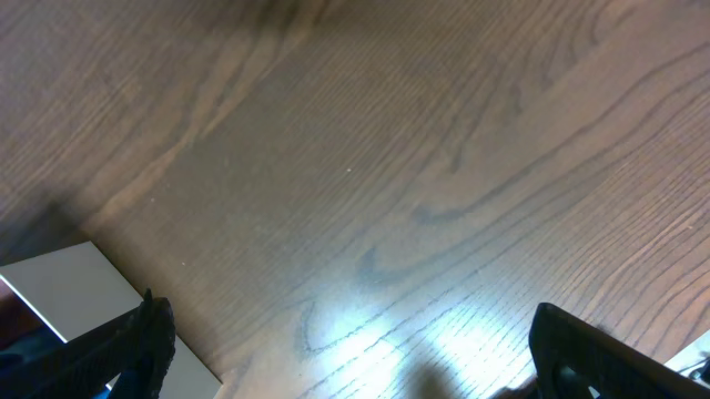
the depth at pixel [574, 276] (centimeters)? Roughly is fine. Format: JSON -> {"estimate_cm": 33}
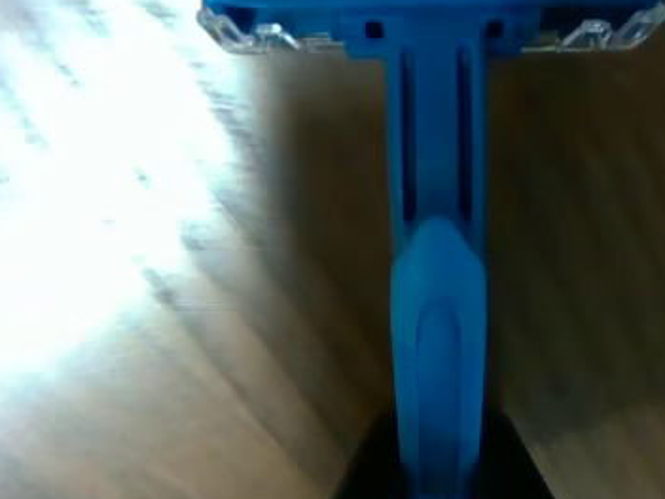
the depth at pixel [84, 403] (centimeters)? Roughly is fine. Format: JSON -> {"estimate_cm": 10}
